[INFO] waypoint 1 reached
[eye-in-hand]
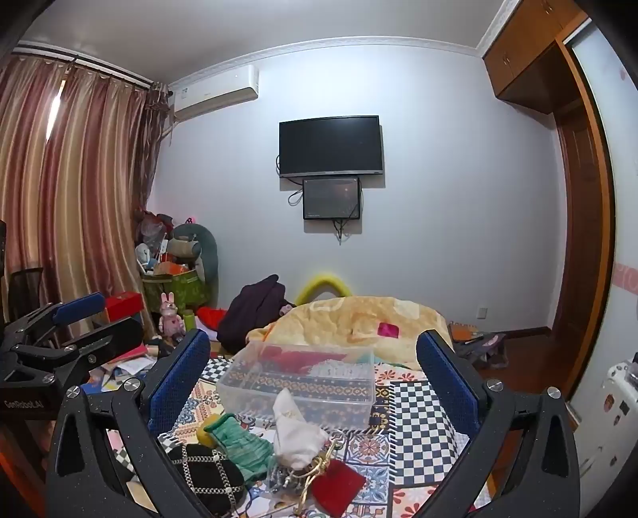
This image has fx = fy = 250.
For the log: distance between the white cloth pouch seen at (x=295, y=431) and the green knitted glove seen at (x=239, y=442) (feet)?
about 0.3 feet
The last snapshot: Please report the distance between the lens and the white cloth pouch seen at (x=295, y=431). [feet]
about 0.8 feet
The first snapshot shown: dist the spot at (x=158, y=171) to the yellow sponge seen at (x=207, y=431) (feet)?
about 8.1 feet
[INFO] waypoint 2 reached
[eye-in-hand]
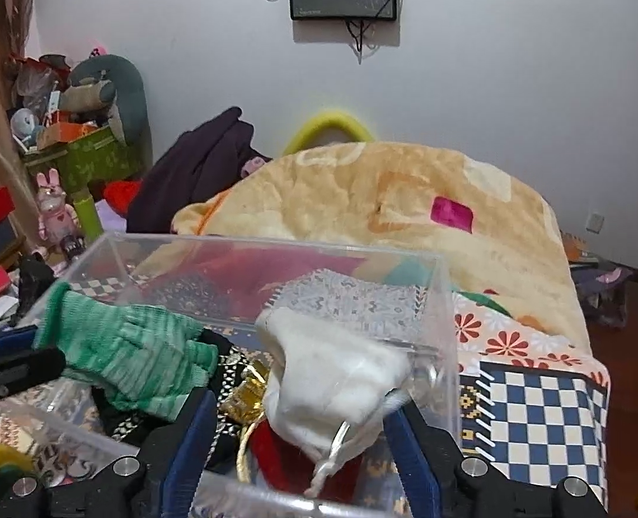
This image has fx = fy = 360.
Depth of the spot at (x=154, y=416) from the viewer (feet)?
about 0.5 feet
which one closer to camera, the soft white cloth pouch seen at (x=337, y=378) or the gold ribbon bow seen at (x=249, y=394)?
the soft white cloth pouch
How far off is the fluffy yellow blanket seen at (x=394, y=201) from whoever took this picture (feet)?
about 2.2 feet
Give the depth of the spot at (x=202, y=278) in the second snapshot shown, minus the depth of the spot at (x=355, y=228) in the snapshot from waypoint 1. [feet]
-4.8 feet
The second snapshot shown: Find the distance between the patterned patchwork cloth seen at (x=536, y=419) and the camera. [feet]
about 0.6 feet
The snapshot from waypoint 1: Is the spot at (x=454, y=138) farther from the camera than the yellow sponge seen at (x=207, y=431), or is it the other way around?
the spot at (x=454, y=138)
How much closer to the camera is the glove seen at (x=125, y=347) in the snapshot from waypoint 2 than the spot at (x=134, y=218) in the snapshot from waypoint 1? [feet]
5.2 feet
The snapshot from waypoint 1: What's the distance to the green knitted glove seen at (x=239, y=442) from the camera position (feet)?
about 0.9 feet
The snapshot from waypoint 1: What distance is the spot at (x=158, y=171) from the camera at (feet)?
about 6.5 feet
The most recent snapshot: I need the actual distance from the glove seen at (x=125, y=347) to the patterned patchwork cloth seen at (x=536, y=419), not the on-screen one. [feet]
about 0.8 feet
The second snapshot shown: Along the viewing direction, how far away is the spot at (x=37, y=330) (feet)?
about 0.5 feet
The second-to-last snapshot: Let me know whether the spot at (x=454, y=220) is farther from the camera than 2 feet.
yes
